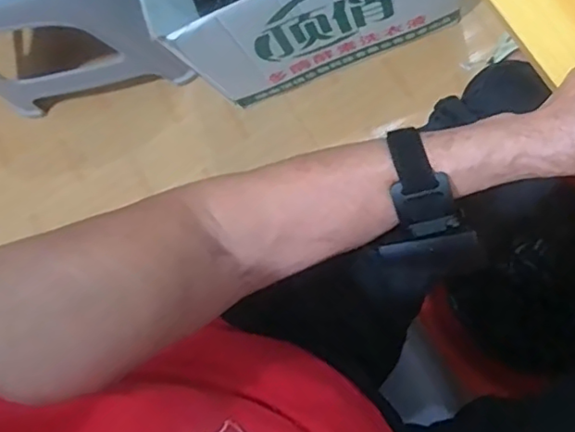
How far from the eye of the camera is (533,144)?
1.081ft

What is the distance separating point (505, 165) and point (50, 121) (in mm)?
885

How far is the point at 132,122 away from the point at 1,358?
2.721ft

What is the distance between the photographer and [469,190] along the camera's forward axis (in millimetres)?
350

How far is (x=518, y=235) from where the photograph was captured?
77.3 centimetres

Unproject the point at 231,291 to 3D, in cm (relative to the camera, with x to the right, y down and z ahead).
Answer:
(-2.7, 4.1, 36.9)

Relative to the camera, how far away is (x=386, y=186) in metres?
0.35

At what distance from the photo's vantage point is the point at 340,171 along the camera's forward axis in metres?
0.35

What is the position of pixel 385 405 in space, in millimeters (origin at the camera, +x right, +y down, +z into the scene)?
(92, 164, 545)

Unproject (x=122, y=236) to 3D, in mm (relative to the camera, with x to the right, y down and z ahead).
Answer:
(-74, 7, 314)

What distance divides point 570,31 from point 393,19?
1.529 ft

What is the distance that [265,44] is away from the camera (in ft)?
2.55

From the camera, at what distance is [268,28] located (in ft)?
2.45

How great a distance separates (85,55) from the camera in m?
1.11

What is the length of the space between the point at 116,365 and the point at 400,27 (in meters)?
0.69

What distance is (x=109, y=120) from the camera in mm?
1045
